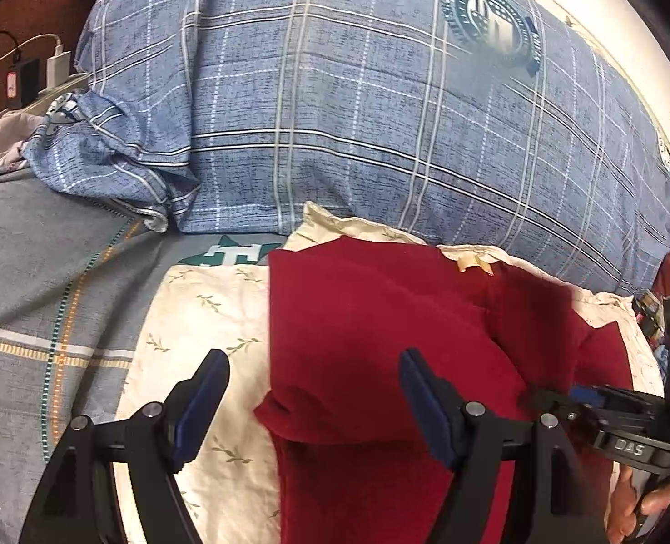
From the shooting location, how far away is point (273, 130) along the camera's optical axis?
24.9cm

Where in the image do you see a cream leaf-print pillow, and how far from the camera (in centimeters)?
(201,326), 19.2 centimeters

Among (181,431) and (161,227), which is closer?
(181,431)

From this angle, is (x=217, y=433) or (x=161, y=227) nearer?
(x=217, y=433)

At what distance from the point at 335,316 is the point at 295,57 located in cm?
25.2

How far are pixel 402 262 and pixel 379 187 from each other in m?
0.084

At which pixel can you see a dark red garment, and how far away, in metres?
[373, 345], 0.179 metres

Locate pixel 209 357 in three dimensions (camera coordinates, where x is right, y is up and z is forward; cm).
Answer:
(-4.9, -3.3, 9.7)

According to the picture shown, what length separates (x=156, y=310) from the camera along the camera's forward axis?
20.1cm

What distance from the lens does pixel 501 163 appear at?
27.5cm

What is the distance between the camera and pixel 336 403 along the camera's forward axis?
0.145 metres

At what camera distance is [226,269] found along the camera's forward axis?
0.806ft

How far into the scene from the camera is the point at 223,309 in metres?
0.205

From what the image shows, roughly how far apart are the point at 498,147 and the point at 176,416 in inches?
14.54

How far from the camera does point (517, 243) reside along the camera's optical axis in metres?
0.319

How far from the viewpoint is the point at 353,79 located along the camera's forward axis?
0.236 m

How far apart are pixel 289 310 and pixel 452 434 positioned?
0.144 metres

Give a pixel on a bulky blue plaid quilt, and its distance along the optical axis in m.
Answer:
[373, 117], 0.252 m

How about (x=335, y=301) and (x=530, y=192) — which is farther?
(x=530, y=192)

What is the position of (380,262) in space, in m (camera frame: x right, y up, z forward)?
(0.042, 0.009, 0.253)
